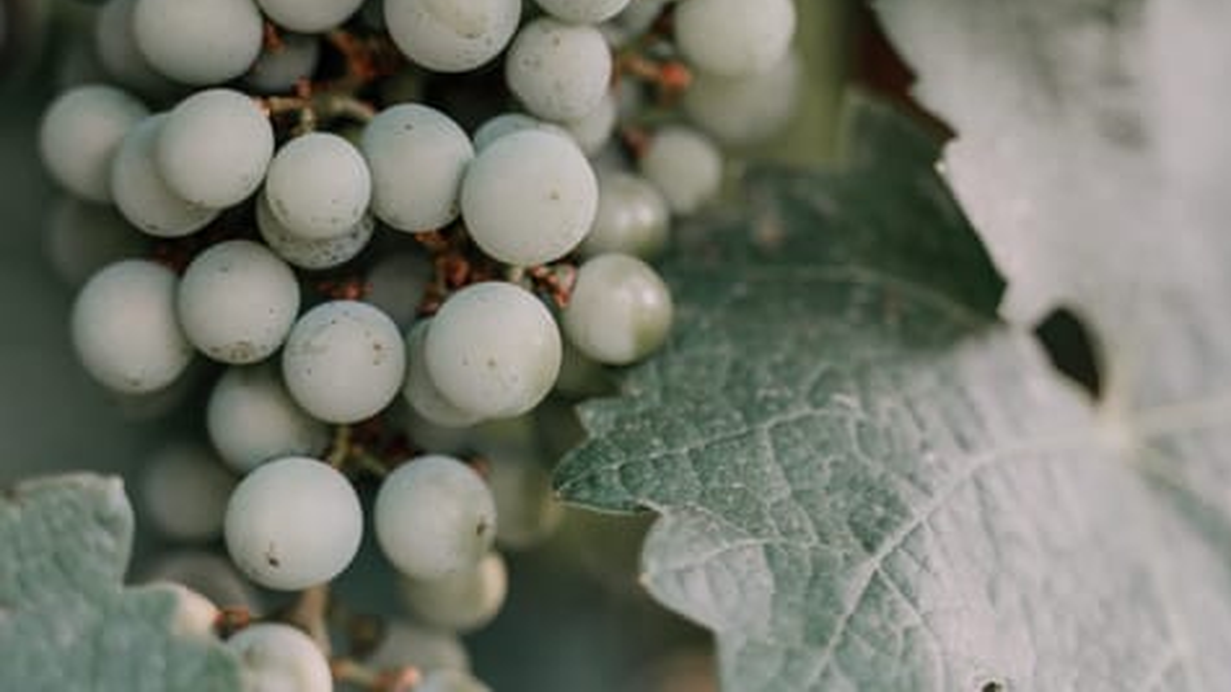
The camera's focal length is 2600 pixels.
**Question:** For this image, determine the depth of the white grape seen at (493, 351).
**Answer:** 10.3 inches.

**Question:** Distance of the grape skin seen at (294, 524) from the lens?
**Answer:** 10.3 inches.

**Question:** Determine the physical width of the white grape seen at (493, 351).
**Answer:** 0.5 inches.

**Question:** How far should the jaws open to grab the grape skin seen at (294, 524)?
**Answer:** 0.6 inches.

